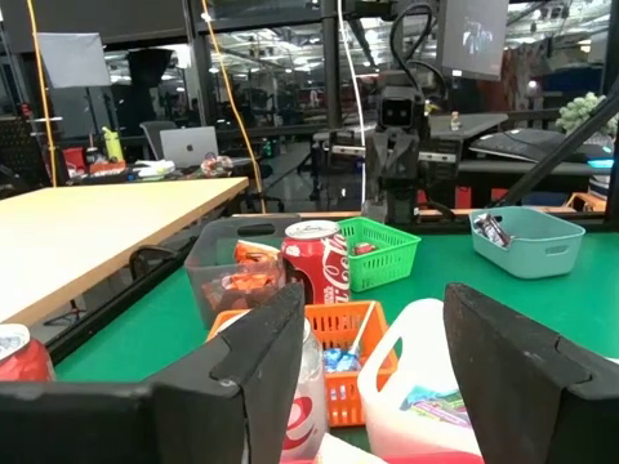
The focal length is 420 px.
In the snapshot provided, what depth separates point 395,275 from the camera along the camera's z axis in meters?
0.551

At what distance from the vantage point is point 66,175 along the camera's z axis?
2.199 metres

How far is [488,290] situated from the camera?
514 millimetres

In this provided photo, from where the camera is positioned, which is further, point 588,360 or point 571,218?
point 571,218

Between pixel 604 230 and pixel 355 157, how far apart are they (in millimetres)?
450

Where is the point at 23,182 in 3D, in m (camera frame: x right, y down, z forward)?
(-1.469, -0.255, 2.199)

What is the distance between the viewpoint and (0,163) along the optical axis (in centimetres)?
220.8

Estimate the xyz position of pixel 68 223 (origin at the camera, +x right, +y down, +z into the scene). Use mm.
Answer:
(-528, -18, 937)

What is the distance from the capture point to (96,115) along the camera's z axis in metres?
3.346

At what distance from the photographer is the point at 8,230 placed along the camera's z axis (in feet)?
3.052

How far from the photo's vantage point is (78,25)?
3144 mm

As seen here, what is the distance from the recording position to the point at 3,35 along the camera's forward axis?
114.79 inches

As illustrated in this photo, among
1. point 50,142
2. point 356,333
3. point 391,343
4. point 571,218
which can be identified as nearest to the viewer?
point 391,343

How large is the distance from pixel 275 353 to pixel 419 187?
698 mm

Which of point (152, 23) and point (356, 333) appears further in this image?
point (152, 23)

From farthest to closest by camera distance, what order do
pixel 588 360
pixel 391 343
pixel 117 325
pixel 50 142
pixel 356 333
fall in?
pixel 50 142 > pixel 117 325 > pixel 356 333 > pixel 391 343 > pixel 588 360

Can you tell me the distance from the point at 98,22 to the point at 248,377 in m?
3.812

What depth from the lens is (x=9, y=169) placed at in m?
2.204

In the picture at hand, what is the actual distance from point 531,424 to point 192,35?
3.565 meters

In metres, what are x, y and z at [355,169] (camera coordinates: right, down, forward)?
(0.069, -0.093, 0.619)

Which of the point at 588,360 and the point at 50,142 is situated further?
the point at 50,142

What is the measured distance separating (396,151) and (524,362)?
0.496 metres

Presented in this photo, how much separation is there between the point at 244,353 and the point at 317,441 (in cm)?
18.5
